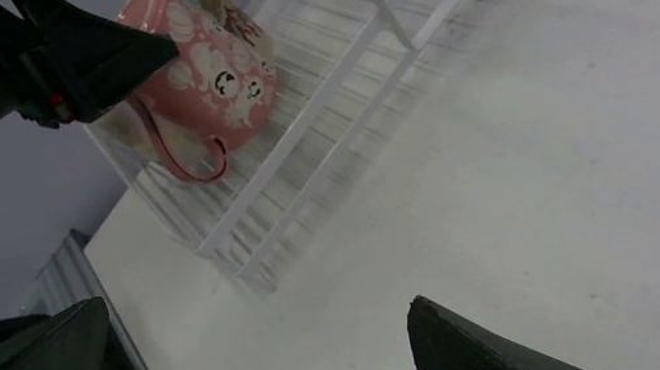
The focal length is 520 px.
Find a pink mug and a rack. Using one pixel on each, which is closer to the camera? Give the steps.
Pink mug: pixel (215, 91), depth ≈ 38.5 cm
Rack: pixel (335, 32), depth ≈ 57.8 cm
Comparison: 38.5 < 57.8
Closer: pink mug
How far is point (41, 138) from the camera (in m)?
0.681
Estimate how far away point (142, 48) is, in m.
0.336
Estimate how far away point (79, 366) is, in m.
0.128
